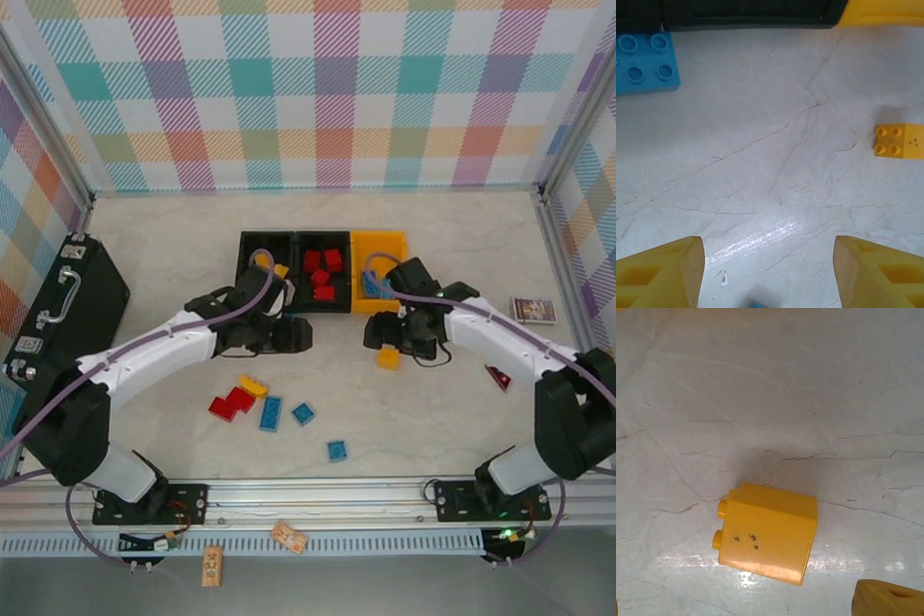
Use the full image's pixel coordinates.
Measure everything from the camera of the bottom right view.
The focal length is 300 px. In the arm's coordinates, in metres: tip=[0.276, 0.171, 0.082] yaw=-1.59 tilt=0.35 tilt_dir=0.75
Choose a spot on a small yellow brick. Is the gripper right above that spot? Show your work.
Small yellow brick: at (769, 532)
Spot straight below the gripper: (755, 547)
Error right in the image ~ 0.006 m
Error up in the image ~ 0.007 m
Image right, in the arm's axes = (cos(yaw), sin(yaw)) = (cos(-1.59), sin(-1.59)) = (-0.019, -1.000)
Image up, in the arm's axes = (-sin(yaw), cos(yaw)) = (1.000, -0.019)
Move = error right * image right + error up * image up = 0.006 * (-0.019, -1.000) + 0.007 * (1.000, -0.019) = (0.007, -0.006) m
Target = tip + move = (0.276, 0.171) + (0.007, -0.006) = (0.283, 0.165) m
Distance to move = sqrt(0.007**2 + (-0.006)**2) = 0.009 m
Lined up (within 0.02 m)? 0.009 < 0.02, so yes
